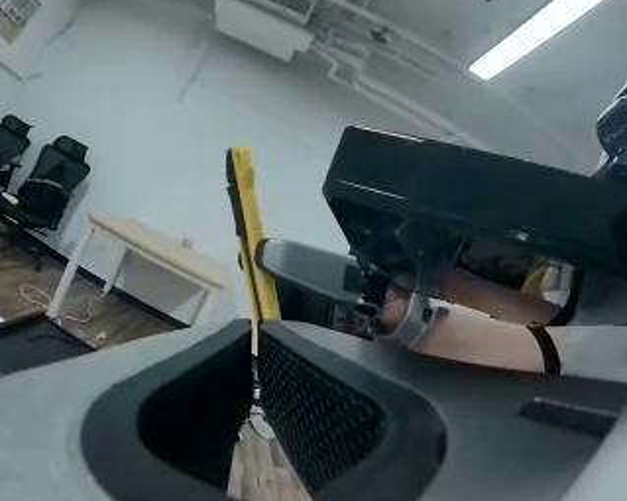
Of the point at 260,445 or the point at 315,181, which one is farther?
the point at 315,181

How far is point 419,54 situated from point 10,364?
359.7 cm

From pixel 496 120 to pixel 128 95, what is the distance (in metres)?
4.412

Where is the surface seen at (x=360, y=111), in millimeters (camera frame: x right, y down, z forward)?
(563, -1495, 3039)

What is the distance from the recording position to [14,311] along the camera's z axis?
1340mm

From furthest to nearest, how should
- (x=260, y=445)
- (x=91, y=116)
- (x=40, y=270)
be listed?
1. (x=91, y=116)
2. (x=40, y=270)
3. (x=260, y=445)

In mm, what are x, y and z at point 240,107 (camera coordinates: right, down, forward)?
(-709, -1442, 2693)

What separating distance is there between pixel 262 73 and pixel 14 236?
300.4cm

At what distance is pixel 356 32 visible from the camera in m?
2.430

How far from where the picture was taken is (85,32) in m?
2.098

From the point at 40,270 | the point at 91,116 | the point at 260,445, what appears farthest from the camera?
the point at 91,116

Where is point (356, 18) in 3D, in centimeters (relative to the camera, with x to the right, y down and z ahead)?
(53.4, -224.3, 240.3)

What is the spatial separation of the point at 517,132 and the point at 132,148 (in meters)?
4.699

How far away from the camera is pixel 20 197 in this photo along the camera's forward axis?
5.810 feet

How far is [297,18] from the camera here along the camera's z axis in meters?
2.056

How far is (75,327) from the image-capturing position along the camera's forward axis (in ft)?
5.519

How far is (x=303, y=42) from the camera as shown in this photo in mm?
2289

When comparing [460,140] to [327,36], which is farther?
[460,140]

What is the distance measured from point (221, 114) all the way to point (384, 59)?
6.403ft

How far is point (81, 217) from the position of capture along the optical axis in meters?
2.352

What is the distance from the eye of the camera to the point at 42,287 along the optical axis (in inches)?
69.58

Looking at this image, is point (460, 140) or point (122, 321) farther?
point (460, 140)

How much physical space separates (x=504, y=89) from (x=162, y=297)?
4.370 m
